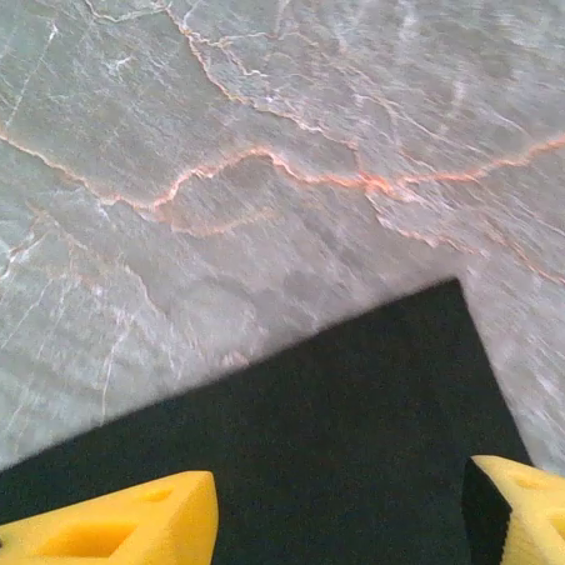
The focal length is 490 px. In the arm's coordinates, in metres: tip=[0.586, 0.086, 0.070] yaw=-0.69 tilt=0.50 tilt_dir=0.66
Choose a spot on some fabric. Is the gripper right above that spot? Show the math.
Fabric: pixel (336, 444)
Going straight down, the gripper lands at: (320, 424)
Gap right in the image ≈ 0.004 m
Gap up in the image ≈ -0.006 m
Image right, in the arm's axes = (cos(yaw), sin(yaw)) = (cos(-0.69), sin(-0.69)) = (0.771, -0.637)
Image up, in the arm's axes = (-sin(yaw), cos(yaw)) = (0.637, 0.771)
Move = gap right * image right + gap up * image up = 0.004 * (0.771, -0.637) + (-0.006) * (0.637, 0.771) = (-0.001, -0.007) m
Target = tip + move = (0.586, 0.086) + (-0.001, -0.007) = (0.585, 0.079) m
Distance to move = sqrt((-0.001)^2 + (-0.007)^2) = 0.007 m
Lined up (within 0.02 m)? 0.007 < 0.02, so yes
